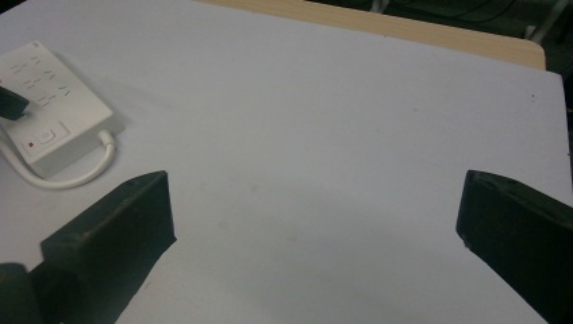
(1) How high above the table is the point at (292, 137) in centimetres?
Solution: 0.0
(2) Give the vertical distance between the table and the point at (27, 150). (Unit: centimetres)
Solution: 2.5
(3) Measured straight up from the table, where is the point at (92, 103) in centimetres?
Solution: 2.4
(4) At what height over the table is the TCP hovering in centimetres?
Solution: 12.9
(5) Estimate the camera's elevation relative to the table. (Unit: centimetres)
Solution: 22.5
